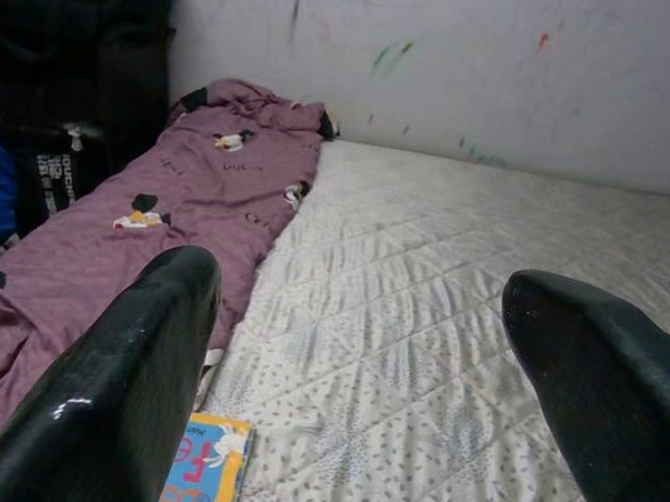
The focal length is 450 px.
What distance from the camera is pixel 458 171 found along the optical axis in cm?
137.0

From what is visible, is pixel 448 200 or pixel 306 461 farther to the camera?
pixel 448 200

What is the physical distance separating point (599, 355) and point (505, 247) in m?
0.973

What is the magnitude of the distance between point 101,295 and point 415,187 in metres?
0.821

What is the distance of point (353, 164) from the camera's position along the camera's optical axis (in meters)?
1.293

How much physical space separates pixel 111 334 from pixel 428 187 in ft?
3.974

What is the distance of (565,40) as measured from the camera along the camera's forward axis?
4.231ft

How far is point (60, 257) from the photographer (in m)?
0.735

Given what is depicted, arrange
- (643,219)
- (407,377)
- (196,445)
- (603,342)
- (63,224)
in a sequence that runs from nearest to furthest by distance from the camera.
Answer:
(603,342), (196,445), (407,377), (63,224), (643,219)

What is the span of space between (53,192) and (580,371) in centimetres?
148.8

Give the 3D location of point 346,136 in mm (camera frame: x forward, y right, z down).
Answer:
(1500, 35, -383)

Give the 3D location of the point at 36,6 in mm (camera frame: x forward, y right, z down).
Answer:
(997, -661, -542)

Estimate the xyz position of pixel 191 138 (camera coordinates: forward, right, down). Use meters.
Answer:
(1.188, -0.379, -0.298)

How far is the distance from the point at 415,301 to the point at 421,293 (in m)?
0.029

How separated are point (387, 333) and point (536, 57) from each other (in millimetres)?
1073

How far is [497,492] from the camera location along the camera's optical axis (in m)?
0.489

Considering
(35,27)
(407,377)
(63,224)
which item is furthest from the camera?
(35,27)

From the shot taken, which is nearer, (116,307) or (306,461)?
(116,307)

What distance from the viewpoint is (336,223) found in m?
0.976

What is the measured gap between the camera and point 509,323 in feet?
0.329

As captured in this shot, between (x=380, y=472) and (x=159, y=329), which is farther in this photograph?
(x=380, y=472)

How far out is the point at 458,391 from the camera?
608mm

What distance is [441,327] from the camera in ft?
2.360
